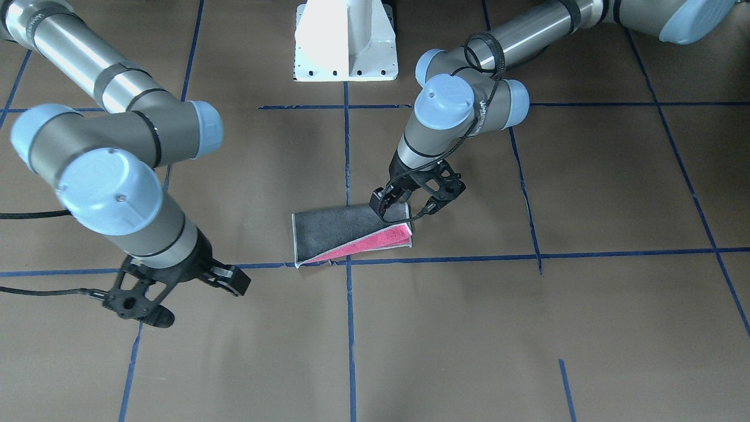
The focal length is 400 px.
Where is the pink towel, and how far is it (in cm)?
(322, 234), 85.0 cm
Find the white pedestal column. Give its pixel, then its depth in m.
(336, 40), 1.005 m
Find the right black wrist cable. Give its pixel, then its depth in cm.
(101, 295), 48.9 cm
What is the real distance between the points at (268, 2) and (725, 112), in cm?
124.6
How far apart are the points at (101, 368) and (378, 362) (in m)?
0.501
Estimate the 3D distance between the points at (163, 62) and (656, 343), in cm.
128.1
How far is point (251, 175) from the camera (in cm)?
91.1
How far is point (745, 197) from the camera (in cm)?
94.1
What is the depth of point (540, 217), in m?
0.894
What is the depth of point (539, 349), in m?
0.781
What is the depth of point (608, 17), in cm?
76.2
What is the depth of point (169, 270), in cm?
50.3
